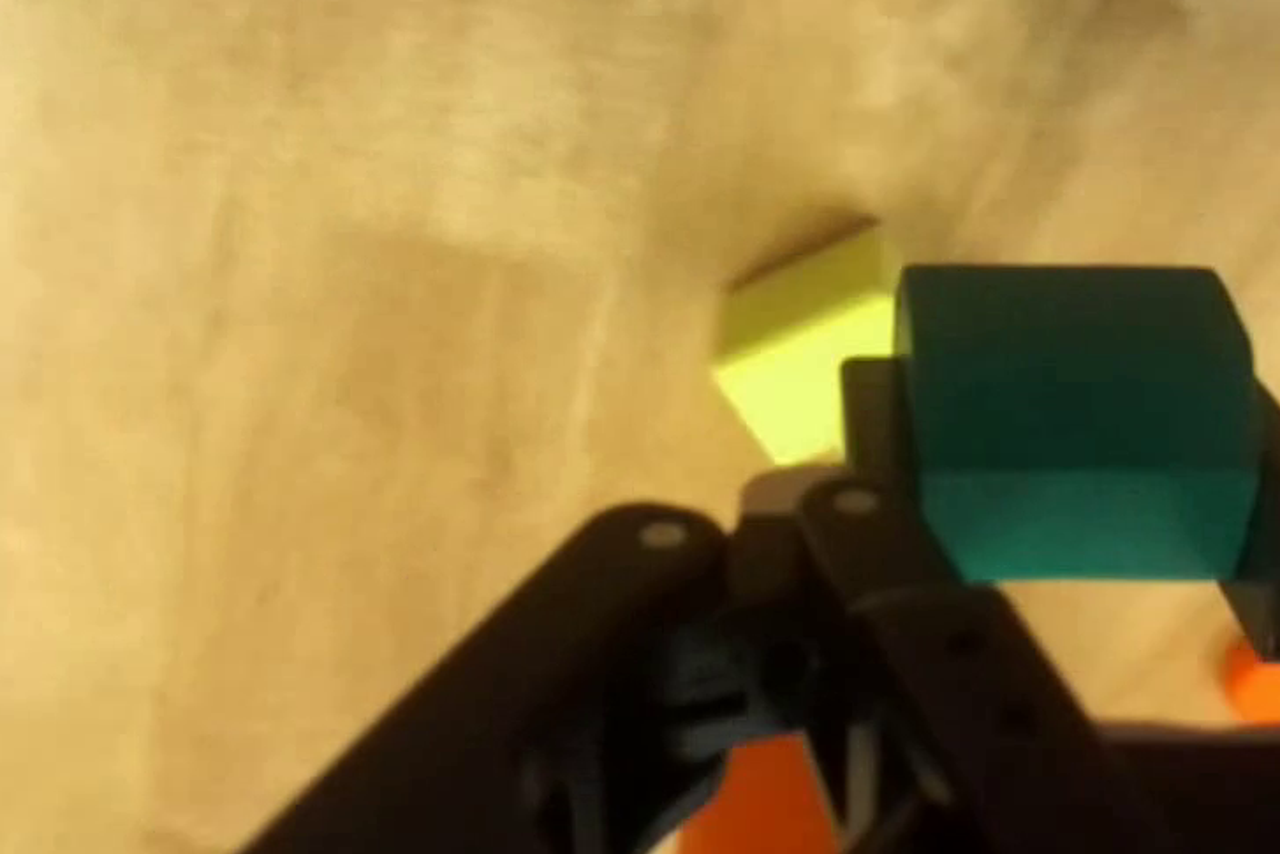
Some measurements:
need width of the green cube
0.040 meters
